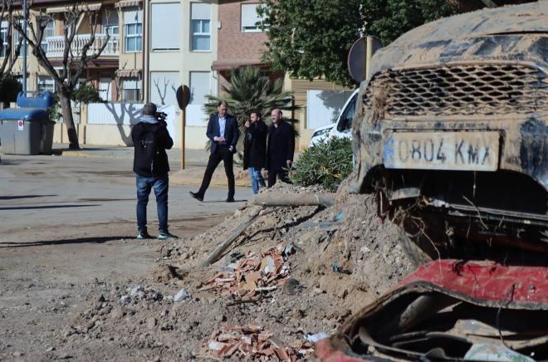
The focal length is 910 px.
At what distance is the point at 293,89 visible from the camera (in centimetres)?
3812

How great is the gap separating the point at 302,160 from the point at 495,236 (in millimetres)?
6574

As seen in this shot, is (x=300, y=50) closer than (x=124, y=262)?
No

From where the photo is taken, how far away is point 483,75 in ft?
14.2

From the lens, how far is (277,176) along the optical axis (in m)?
16.2

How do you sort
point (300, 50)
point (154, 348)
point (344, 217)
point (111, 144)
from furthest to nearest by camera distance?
1. point (111, 144)
2. point (300, 50)
3. point (344, 217)
4. point (154, 348)

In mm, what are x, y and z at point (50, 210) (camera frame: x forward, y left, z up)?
(15188, 3736, -492)

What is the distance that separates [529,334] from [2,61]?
57541 mm

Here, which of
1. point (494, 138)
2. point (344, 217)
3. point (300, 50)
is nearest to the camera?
point (494, 138)

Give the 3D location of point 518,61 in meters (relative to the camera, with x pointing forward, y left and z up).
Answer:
(4.17, -1.12, 0.55)

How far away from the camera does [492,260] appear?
5031 mm

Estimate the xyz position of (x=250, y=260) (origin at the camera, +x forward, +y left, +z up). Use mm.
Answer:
(8500, 221, -741)

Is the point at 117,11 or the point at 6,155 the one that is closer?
the point at 6,155

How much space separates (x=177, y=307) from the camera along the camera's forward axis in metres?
6.95

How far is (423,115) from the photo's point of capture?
14.7 ft

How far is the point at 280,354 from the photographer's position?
5.91 m

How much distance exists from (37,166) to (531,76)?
80.8 ft

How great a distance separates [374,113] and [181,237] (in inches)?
284

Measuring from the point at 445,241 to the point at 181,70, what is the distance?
40.1 m

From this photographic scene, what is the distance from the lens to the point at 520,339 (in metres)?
4.89

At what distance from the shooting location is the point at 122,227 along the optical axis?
12.7 m

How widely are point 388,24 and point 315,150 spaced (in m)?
17.1

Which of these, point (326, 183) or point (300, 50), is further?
point (300, 50)
